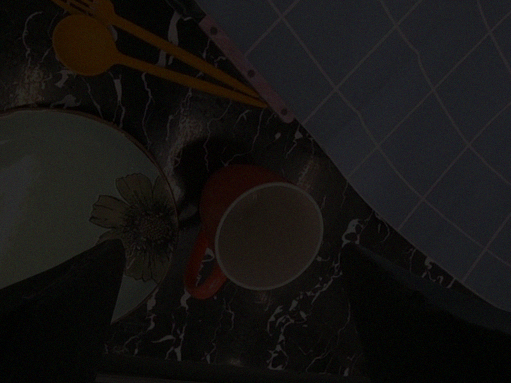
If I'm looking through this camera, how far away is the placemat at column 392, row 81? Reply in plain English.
Close to 38 centimeters.

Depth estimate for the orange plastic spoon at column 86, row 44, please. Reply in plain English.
It's about 27 centimeters away.

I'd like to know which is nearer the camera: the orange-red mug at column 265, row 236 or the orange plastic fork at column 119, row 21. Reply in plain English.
The orange plastic fork is closest.

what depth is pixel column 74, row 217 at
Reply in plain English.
Close to 31 centimeters.

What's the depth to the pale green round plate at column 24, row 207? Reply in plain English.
Close to 30 centimeters.

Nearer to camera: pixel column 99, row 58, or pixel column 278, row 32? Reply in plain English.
Should be pixel column 99, row 58.

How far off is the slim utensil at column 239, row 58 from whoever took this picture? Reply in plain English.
Roughly 32 centimeters.

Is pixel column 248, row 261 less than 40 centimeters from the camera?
Yes

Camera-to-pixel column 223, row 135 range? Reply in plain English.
The camera is 34 centimeters from pixel column 223, row 135.

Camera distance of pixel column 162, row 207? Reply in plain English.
Roughly 32 centimeters from the viewpoint.

